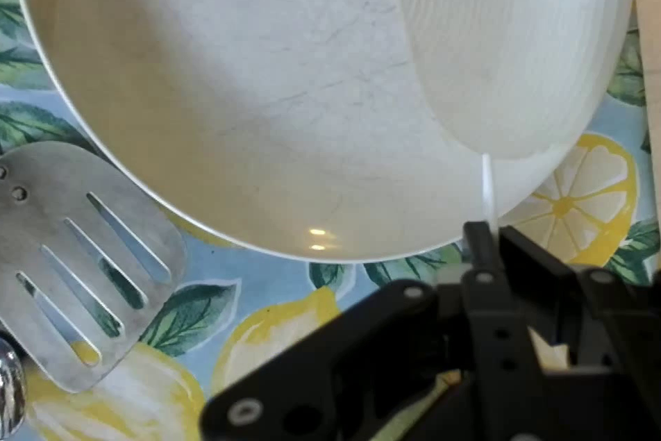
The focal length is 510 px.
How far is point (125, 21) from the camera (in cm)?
18.9
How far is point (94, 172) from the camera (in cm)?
20.3
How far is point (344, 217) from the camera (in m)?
0.22
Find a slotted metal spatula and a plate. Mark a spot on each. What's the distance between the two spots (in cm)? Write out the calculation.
Slotted metal spatula: pixel (73, 254), depth ≈ 19.9 cm
Plate: pixel (271, 115), depth ≈ 21.1 cm
Gap in the image plane ≈ 9.3 cm
Depth gap = 21.1 − 19.9 = 1.2 cm
Total distance = √(gap in the image plane² + depth gap²) = √(9.3² + 1.2²) = 9.4 cm
